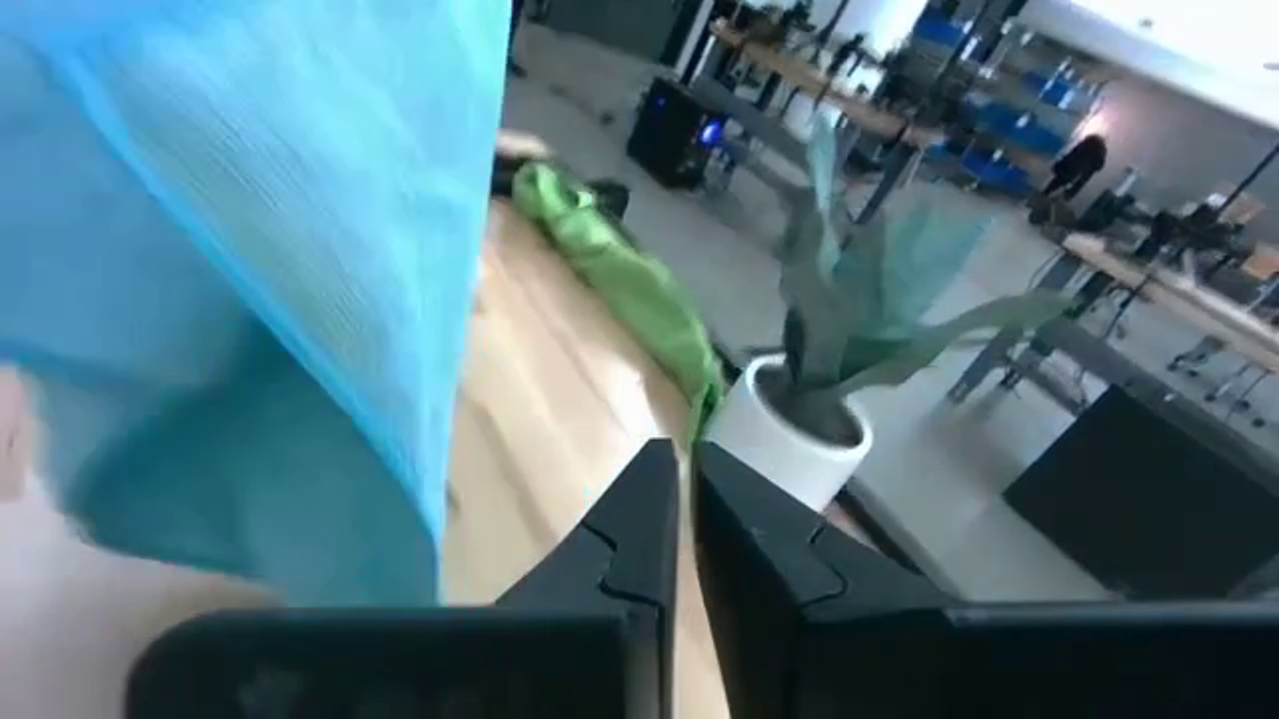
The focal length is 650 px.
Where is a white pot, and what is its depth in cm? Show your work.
Pixel: (806, 466)
Edges: (731, 388), (854, 470)
Size in the image = sqrt((854 - 731)^2 + (470 - 388)^2) = 148 px
Physical size: about 9.4 cm
Distance = focal length * physical size / size in the image = 650 * 9.4 / 148 = 41.3 cm
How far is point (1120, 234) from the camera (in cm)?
275.0
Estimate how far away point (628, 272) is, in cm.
57.2
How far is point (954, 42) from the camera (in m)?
3.615
